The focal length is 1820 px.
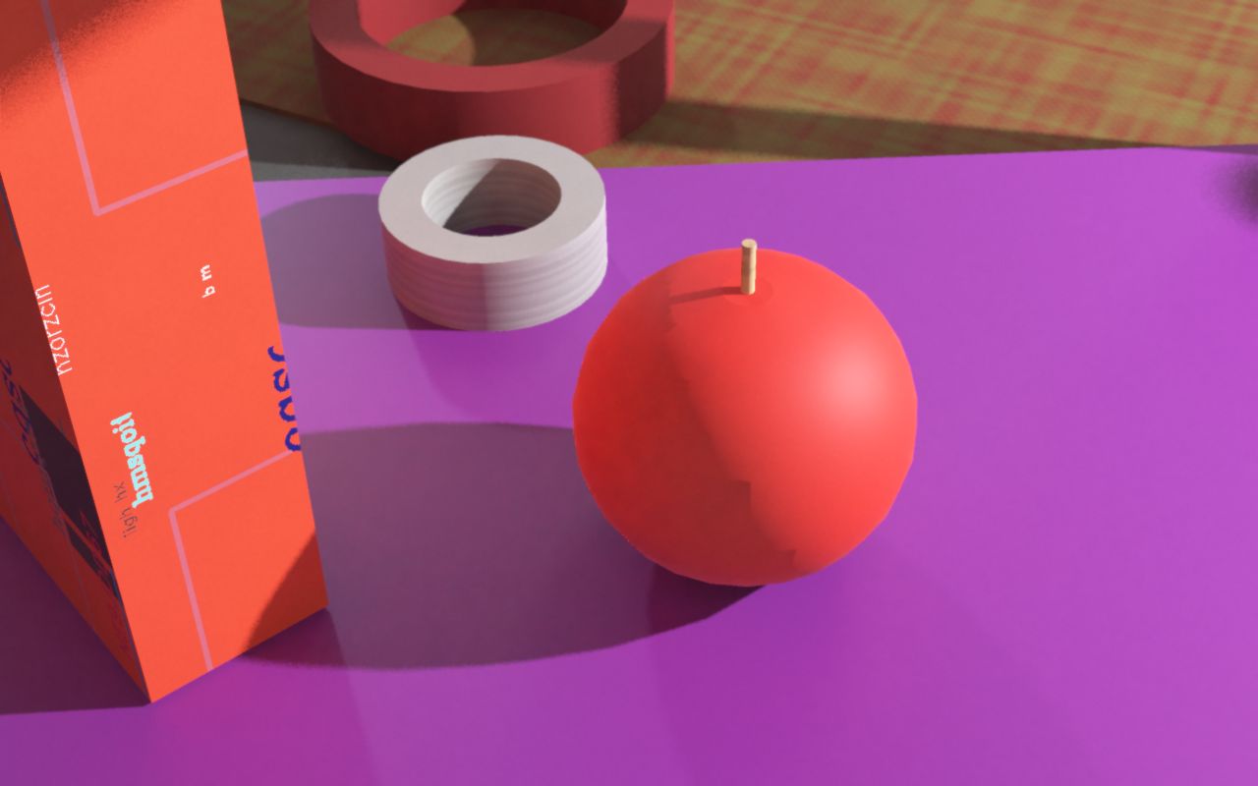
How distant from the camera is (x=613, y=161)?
0.485m

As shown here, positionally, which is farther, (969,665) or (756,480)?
(969,665)

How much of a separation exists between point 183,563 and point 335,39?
213mm

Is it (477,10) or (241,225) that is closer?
(241,225)

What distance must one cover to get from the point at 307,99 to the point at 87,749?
9.43 inches

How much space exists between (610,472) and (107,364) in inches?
3.52

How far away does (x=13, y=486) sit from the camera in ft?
1.129

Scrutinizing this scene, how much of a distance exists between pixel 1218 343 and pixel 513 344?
156mm

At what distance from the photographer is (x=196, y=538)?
1.033 ft

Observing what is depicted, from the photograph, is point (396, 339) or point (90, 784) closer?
point (90, 784)

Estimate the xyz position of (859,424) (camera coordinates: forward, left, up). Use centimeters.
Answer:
(31.6, -4.0, -0.6)

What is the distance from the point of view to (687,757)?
318 millimetres

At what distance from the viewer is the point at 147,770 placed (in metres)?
0.318

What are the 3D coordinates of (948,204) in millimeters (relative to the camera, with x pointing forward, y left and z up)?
(446, -78, 46)

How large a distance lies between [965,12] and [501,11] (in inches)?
5.46

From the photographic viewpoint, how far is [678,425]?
0.312 m

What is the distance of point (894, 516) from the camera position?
0.363 m

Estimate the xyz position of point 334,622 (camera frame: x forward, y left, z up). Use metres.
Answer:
(0.344, 0.055, -0.043)

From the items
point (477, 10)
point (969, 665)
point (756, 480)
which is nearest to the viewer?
point (756, 480)

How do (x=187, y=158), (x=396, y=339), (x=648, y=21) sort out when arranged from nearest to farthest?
(x=187, y=158) → (x=396, y=339) → (x=648, y=21)

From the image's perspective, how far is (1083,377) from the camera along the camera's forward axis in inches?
15.53

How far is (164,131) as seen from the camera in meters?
0.269

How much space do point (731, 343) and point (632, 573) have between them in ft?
0.197
